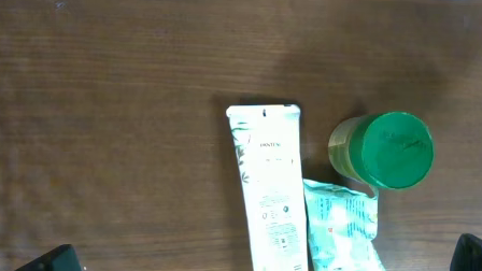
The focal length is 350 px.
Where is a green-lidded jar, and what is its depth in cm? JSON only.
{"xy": [380, 143], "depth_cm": 28.9}
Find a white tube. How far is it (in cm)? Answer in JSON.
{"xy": [265, 124], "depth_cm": 34.1}
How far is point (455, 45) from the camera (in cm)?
39.3
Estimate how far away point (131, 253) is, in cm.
34.2
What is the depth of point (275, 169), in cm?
33.3
